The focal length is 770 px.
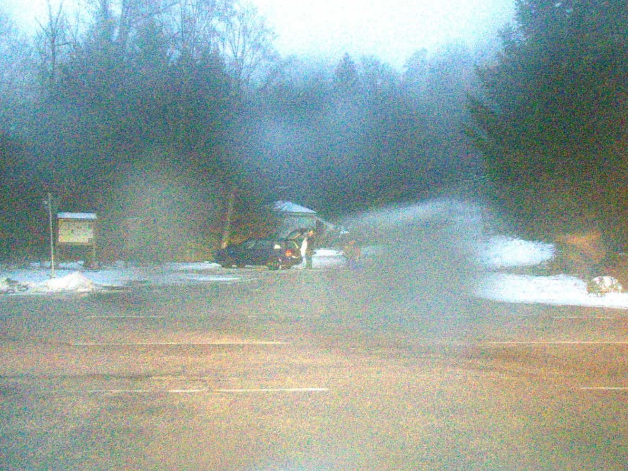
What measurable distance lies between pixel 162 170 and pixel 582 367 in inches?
1224

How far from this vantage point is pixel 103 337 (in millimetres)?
11562

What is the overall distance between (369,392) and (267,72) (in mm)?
34680

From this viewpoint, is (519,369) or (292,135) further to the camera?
(292,135)

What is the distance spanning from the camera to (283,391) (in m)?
7.81

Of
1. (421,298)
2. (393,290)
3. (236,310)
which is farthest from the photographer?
(393,290)

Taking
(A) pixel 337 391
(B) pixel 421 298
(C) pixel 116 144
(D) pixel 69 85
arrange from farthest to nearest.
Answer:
(C) pixel 116 144, (D) pixel 69 85, (B) pixel 421 298, (A) pixel 337 391

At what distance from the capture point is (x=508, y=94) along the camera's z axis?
122 ft

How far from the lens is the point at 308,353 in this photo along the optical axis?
32.3 feet

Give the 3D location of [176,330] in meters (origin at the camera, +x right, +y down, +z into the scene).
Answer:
(-2.20, 1.45, 12.36)

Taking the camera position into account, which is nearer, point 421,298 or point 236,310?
point 236,310

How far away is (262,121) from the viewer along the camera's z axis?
132 feet

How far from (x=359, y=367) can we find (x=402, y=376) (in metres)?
0.67

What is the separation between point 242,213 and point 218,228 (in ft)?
5.29

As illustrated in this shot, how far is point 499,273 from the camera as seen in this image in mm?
33811

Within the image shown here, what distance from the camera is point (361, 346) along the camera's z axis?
34.8 feet

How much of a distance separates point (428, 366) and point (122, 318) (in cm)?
704

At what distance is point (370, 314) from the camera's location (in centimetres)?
1502

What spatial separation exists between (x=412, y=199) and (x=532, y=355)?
59.6 m

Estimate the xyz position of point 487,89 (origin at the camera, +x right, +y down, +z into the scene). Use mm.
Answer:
(8578, -6866, 37594)

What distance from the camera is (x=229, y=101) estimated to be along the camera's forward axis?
41.0 metres

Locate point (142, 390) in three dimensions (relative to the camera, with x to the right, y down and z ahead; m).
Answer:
(-1.67, 1.44, 7.57)

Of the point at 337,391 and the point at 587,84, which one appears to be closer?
the point at 337,391
